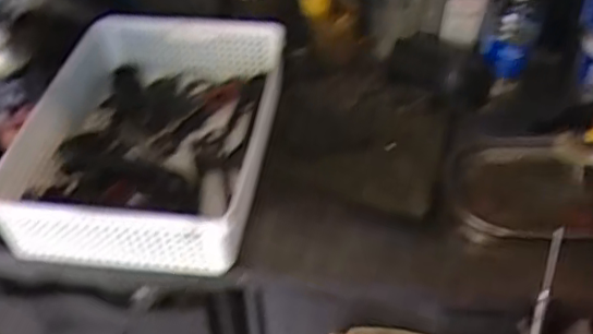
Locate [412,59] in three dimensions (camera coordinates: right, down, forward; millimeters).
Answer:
(150, -139, 852)

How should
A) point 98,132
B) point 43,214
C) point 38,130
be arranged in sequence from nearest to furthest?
point 43,214 < point 38,130 < point 98,132

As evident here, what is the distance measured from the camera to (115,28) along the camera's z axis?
0.83m

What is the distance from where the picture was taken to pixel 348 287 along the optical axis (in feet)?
2.22

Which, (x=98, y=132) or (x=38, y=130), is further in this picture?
(x=98, y=132)

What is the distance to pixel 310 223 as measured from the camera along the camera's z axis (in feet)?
2.33

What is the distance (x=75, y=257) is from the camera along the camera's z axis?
640 mm

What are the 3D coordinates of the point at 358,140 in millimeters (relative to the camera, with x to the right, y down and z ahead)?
(75, -32, 801)

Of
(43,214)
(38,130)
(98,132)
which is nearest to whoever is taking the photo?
(43,214)

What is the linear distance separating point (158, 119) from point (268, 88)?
0.17m

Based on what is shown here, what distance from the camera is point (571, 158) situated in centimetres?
76.4

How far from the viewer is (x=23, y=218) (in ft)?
2.02

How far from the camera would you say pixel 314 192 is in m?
0.73

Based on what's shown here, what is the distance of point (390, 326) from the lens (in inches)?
29.00

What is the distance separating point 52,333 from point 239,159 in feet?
1.06

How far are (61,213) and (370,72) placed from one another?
1.404ft

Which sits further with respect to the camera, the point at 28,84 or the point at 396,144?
the point at 396,144

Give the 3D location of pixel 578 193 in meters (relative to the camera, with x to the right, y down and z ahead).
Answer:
(0.323, 0.031, 0.760)

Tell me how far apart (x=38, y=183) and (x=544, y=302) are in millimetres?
514

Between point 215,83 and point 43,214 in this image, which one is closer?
point 43,214

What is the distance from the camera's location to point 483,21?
82.7 centimetres

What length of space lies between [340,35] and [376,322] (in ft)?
1.19

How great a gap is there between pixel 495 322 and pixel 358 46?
378mm
